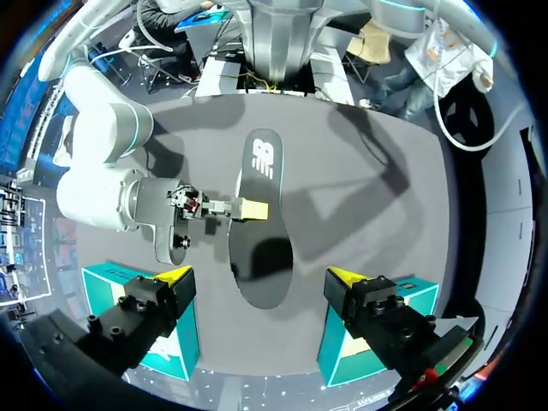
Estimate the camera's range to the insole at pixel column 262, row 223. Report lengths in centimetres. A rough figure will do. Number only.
24
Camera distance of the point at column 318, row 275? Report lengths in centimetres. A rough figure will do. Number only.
47
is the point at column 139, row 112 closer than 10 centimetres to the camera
no
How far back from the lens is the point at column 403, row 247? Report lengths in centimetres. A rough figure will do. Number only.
49
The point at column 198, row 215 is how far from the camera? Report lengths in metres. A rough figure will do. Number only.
0.21
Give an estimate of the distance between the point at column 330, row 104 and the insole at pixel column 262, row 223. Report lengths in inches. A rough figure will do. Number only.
20
